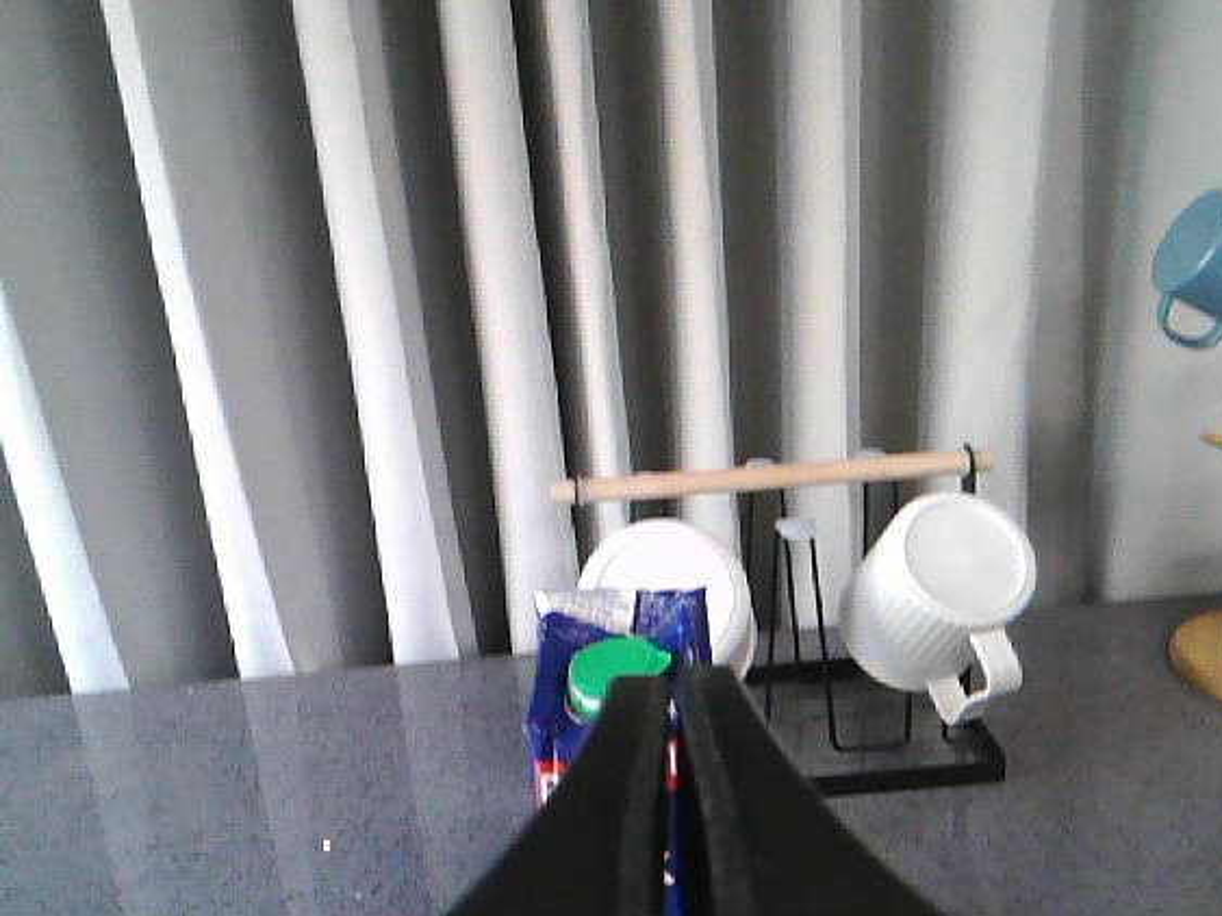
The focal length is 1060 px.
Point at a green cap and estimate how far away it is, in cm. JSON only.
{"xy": [619, 656], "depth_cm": 35.3}
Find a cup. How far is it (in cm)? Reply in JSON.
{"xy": [947, 574], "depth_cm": 52.5}
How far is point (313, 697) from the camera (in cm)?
71.8
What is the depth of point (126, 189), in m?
0.679
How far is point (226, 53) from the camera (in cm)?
63.6
